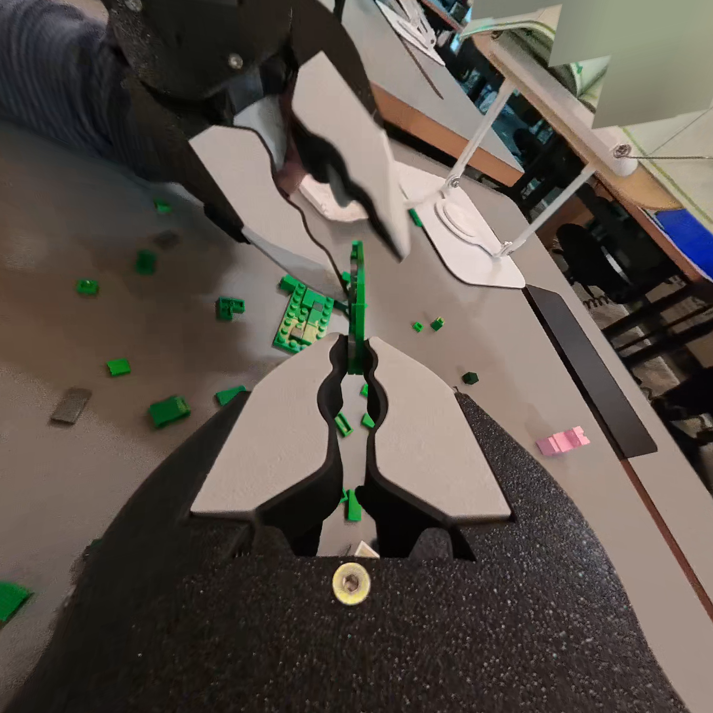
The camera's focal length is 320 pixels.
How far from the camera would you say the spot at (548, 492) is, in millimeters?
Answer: Roughly 67 millimeters from the viewpoint.
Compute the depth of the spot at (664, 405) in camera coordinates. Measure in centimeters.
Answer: Its depth is about 124.9 centimeters.
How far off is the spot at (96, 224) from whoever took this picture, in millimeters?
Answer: Roughly 196 millimeters.
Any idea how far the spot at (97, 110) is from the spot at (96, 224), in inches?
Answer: About 2.4 inches apart.
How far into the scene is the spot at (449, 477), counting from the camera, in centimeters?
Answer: Roughly 7.0 centimeters from the viewpoint.
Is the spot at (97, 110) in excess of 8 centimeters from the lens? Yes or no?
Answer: yes
